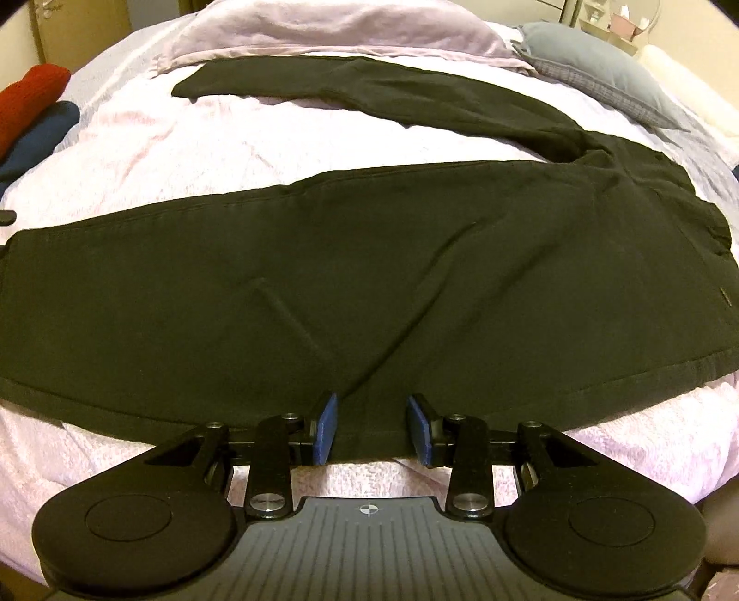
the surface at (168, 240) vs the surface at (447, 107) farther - The surface at (447, 107).
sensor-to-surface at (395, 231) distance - 20 cm.
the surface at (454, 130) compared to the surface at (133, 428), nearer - The surface at (133, 428).
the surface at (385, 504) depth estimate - 6 cm.
